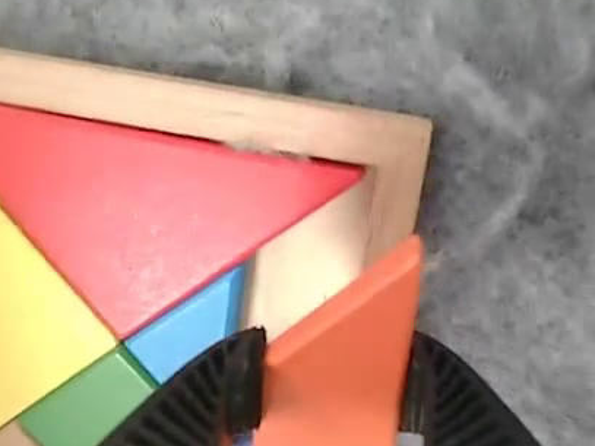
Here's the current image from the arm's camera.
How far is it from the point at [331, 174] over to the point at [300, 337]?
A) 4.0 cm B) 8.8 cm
A)
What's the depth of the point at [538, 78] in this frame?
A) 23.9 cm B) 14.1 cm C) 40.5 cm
B)
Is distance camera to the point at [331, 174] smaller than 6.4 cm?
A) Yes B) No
B)
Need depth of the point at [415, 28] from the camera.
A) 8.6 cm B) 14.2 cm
B)
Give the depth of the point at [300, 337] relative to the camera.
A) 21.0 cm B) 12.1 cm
B)
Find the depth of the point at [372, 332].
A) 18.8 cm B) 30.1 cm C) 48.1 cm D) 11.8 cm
D)
